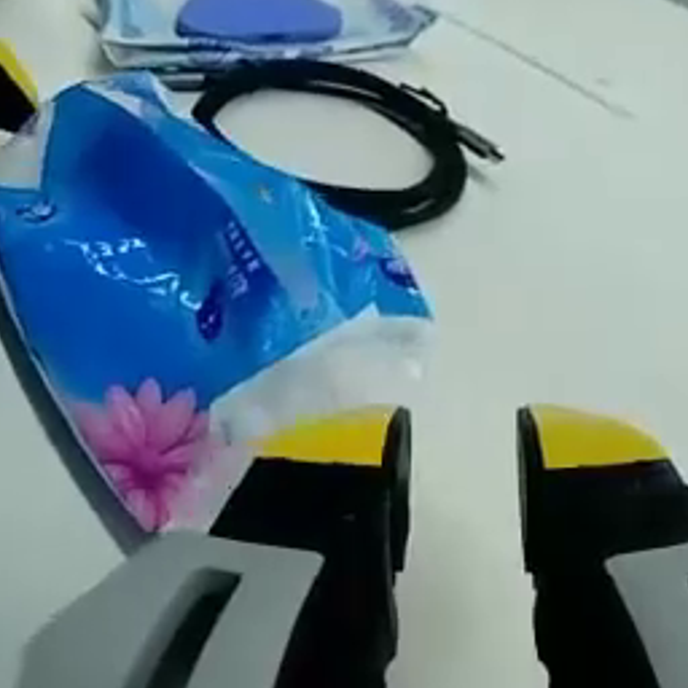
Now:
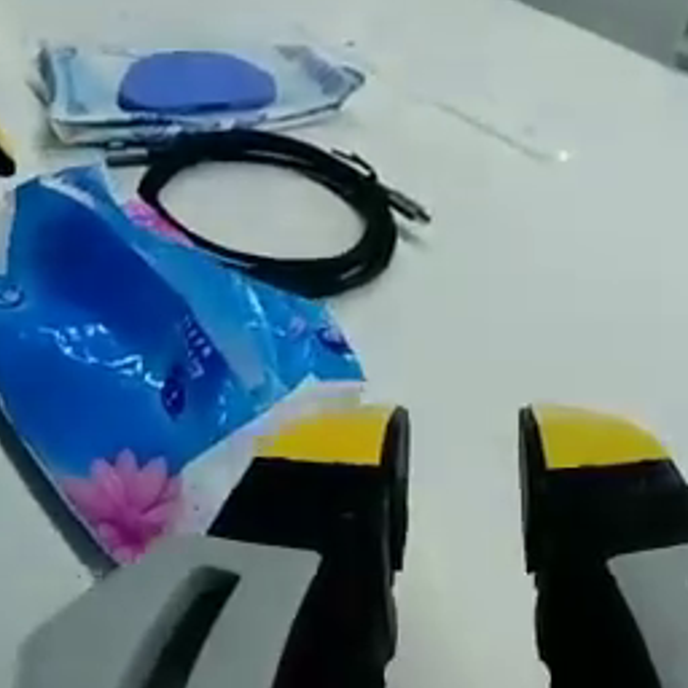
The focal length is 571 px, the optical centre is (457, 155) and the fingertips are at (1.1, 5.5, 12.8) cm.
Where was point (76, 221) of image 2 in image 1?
[121, 130]
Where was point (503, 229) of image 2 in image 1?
[576, 175]
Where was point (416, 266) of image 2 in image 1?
[485, 203]
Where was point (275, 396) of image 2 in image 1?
[329, 323]
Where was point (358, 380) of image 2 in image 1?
[422, 317]
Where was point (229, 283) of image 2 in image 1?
[287, 195]
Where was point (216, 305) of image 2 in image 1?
[269, 218]
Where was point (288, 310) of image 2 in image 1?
[352, 230]
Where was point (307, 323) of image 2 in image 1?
[371, 249]
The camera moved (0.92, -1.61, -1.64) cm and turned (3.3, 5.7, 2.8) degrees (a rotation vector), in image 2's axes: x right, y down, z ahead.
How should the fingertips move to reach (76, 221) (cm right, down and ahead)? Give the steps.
Match in image 1: (121, 130)
Lens distortion: too large to triangulate
Depth: about 14.8 cm
Right of the camera: about -11.9 cm
Down from the camera: about 2.1 cm
Offset = (right, down, depth) - fingertips = (-11.9, 2.1, 14.8) - (1.1, 5.5, 12.8) = (-13.0, -3.4, 2.0) cm
Between the fingers? no
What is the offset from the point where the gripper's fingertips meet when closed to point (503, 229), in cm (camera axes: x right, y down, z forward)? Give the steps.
Match in image 1: (576, 175)
Lens distortion: small
With the camera's turn undone = (576, 175) rotated by (-3.3, -5.7, -2.8) degrees = (520, 203)
Parallax in y = 203 - 229 = -26 px
Pixels from centre = 203 - 155 = 48 px
Depth = (focal length * move down - pixels from centre * move ahead) / parallax = (571 * (-1.61) - 48 * (-1.64)) / (-26) = (-919.31 - (-78.72)) / (-26) = -840.59 / (-26) = 32.3 cm
Right of the camera: about 2.7 cm
Down from the camera: about 4.3 cm
Offset = (right, down, depth) - fingertips = (2.7, 4.3, 32.3) - (1.1, 5.5, 12.8) = (1.6, -1.2, 19.5) cm
Between the fingers? no
